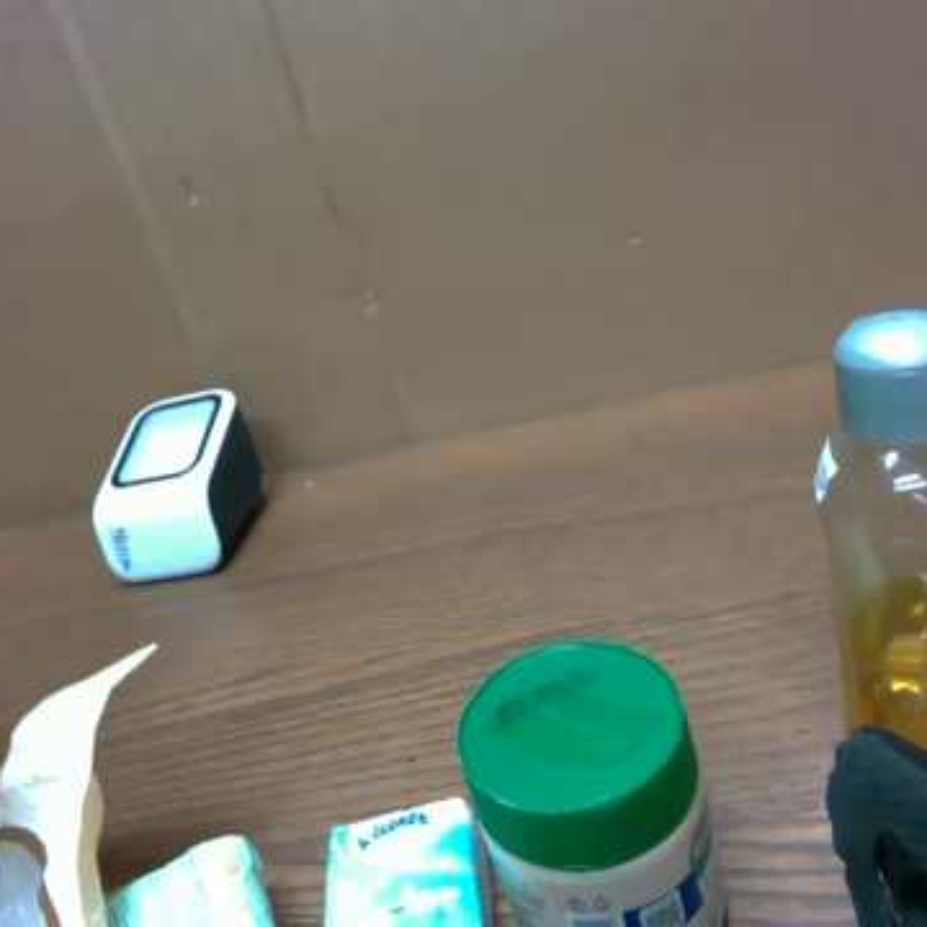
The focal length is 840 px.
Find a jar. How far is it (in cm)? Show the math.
Location: (575, 732)
Opposite edges: (476, 819), (698, 772)
Apparent size = √((698 − 476)² + (819 − 772)²) = 227 px
Real size ≈ 6.2 cm
Distance from the camera = focal length × real size ÷ apparent size = 840 × 6.2 ÷ 227 = 22.9 cm
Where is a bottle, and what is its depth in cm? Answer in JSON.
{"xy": [907, 487], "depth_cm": 21.2}
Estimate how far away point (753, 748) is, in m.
0.31
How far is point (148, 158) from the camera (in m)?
0.59
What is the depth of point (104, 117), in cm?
58.2
